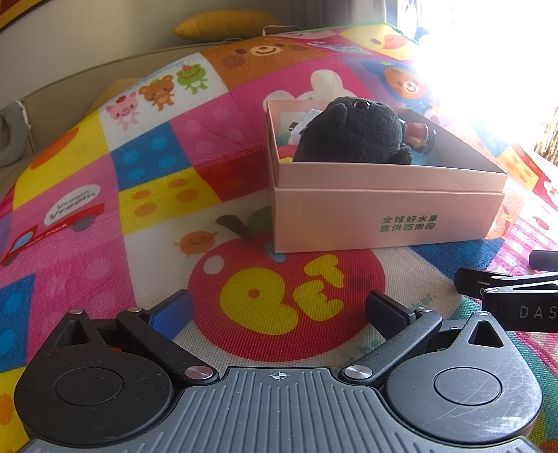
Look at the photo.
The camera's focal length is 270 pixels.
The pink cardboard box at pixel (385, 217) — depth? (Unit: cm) 17.4
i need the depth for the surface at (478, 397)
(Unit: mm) 40
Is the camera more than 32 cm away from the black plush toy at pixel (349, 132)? Nope
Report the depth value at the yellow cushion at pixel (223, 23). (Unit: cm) 74.0
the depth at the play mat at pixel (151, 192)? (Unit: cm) 26.8
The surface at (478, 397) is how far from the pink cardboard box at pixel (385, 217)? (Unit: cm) 14.4
